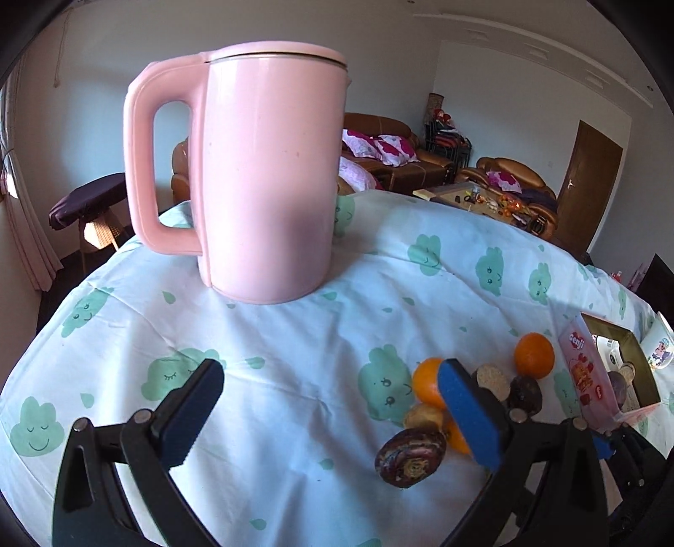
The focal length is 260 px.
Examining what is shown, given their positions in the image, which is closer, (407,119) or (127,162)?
(127,162)

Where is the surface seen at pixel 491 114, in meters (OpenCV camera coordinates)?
(2.621, -2.799, 2.826)

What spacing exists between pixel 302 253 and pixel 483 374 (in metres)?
0.175

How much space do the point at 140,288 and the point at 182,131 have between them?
2041 mm

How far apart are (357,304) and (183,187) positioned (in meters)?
1.679

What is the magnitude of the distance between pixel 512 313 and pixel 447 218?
0.473 feet

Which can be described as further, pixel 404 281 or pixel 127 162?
pixel 404 281

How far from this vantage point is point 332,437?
0.461ft

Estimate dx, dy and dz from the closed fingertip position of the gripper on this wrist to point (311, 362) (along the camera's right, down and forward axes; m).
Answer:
(-0.013, 0.020, 0.053)

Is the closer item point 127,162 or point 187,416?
point 187,416

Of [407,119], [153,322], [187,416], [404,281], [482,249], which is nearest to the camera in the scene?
[187,416]

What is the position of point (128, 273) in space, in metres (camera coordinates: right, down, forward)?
(-0.191, -0.014, 0.191)

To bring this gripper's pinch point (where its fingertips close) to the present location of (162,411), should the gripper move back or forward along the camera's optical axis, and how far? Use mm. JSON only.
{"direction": "back", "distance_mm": 68}

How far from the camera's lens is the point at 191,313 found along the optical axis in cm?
20.4

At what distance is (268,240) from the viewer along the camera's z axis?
19.5cm

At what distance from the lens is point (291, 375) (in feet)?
0.567

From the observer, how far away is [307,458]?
12.8 cm

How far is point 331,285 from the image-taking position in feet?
0.844

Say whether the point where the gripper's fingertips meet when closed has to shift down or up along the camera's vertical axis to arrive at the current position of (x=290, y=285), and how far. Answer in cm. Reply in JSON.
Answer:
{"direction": "up", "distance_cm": 3.7}

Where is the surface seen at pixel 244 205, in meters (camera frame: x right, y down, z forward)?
(-0.061, -0.060, 0.173)

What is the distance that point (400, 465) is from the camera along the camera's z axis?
0.114m

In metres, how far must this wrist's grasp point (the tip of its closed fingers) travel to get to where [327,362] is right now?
0.059

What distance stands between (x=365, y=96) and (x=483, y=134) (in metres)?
2.151

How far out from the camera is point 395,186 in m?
2.177

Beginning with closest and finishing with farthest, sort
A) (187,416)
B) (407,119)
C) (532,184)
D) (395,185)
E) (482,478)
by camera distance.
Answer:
(187,416)
(482,478)
(395,185)
(532,184)
(407,119)

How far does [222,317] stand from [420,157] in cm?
356.6

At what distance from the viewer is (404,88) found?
2.819 meters
